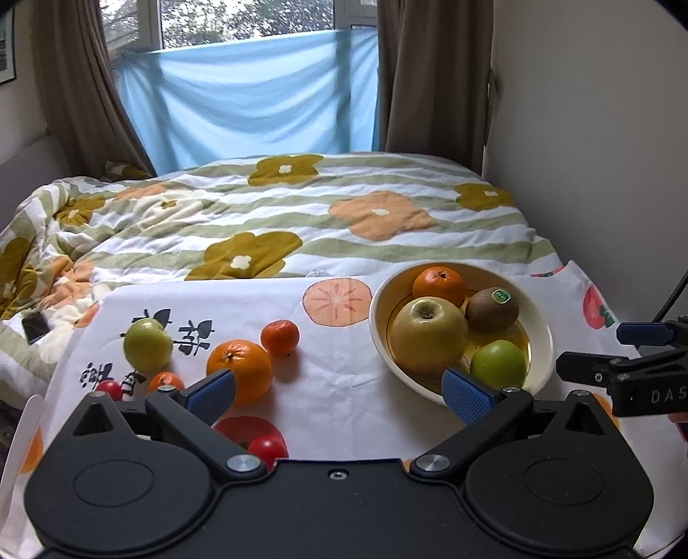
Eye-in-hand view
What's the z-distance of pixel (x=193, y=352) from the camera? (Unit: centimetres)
Pixel (x=193, y=352) sits about 31.8cm away.
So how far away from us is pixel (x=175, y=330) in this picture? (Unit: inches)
13.4in.
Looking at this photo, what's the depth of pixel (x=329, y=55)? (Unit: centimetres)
Estimated at 118.8cm.
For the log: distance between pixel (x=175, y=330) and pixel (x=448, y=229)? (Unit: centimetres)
roughly 73.9cm
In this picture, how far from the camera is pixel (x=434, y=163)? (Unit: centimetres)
Around 120.8cm.
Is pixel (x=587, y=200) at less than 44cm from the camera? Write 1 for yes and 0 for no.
0
